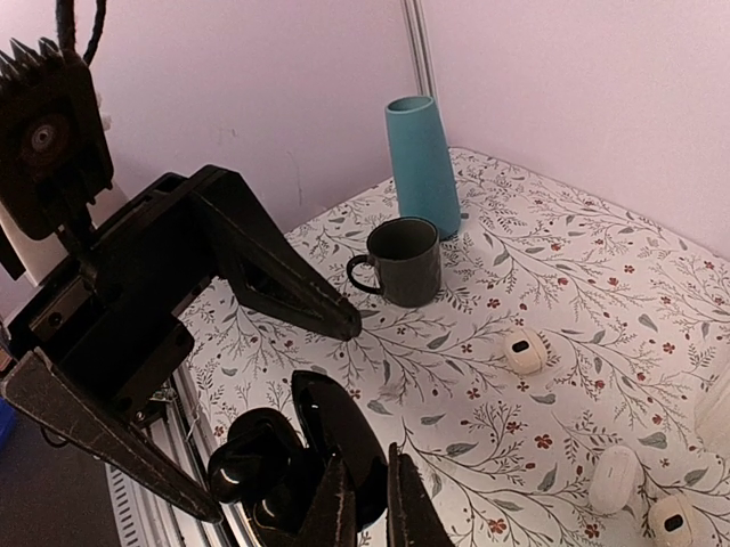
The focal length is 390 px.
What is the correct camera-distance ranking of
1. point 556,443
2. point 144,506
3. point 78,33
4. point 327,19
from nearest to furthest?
point 556,443, point 144,506, point 78,33, point 327,19

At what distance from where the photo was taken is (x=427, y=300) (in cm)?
50.3

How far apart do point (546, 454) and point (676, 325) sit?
0.245 metres

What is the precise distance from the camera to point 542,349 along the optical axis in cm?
38.9

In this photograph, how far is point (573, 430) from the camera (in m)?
0.329

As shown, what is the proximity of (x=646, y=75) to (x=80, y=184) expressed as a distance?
641 mm

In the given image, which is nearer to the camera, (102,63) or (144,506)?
(144,506)

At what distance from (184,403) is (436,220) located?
44.5 cm

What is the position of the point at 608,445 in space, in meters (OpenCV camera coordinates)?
(0.237, 0.170, 0.304)

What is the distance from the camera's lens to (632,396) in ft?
1.093

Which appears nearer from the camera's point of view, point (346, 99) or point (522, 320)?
point (522, 320)

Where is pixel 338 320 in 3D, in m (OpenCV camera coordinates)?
(-0.010, 0.017, 0.134)

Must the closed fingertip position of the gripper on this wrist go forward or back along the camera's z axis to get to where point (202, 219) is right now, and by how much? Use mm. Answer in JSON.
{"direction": "forward", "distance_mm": 51}

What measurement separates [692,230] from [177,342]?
26.82 inches

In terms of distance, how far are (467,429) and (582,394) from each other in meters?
0.130

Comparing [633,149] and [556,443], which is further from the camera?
[633,149]

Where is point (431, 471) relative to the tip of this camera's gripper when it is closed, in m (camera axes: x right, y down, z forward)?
(0.061, 0.140, 0.245)

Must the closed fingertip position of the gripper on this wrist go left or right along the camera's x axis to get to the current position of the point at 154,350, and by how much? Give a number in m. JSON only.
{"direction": "left", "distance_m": 0.090}

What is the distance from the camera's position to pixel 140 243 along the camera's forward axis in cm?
12.6

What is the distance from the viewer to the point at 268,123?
0.680 metres

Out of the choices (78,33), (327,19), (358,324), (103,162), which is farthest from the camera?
(327,19)

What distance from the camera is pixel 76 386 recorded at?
0.313 feet

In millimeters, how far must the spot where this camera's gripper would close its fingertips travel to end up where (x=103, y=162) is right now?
120

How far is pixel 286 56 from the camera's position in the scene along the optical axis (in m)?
0.635

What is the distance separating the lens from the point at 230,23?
550 millimetres

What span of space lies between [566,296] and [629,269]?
0.386 feet

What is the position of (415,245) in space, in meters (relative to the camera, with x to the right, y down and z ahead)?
(0.065, -0.034, 0.511)
